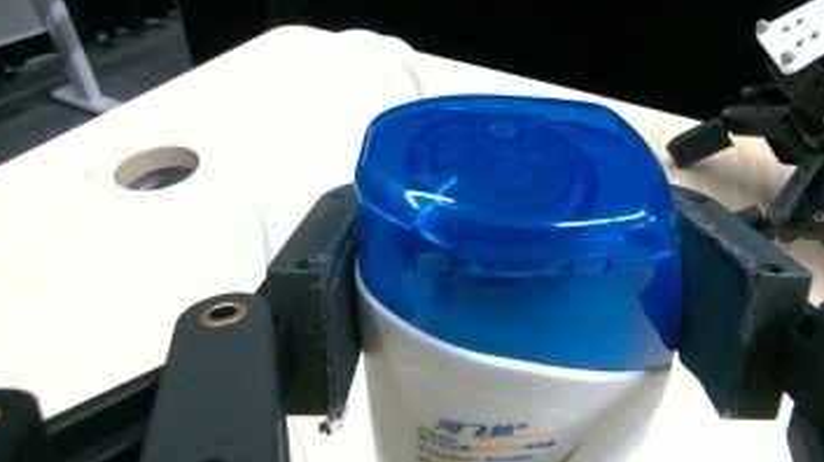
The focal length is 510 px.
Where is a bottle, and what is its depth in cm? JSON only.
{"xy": [519, 248], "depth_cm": 6.9}
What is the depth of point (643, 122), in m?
0.425
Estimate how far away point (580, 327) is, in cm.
7.4
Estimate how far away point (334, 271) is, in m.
0.077
